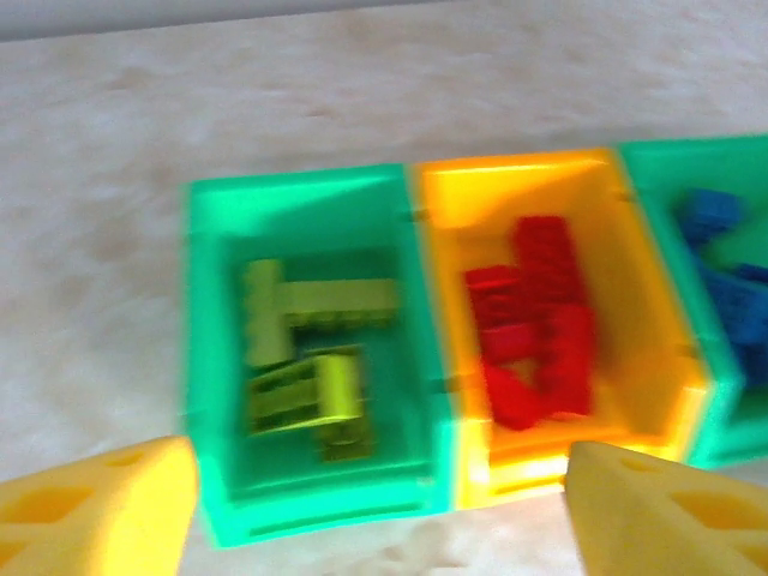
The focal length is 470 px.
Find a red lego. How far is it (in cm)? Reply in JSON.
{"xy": [516, 405], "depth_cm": 25.8}
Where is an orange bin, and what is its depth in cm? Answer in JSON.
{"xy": [649, 372], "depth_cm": 24.8}
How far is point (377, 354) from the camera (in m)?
0.295
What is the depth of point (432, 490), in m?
0.231
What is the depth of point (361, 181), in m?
0.255
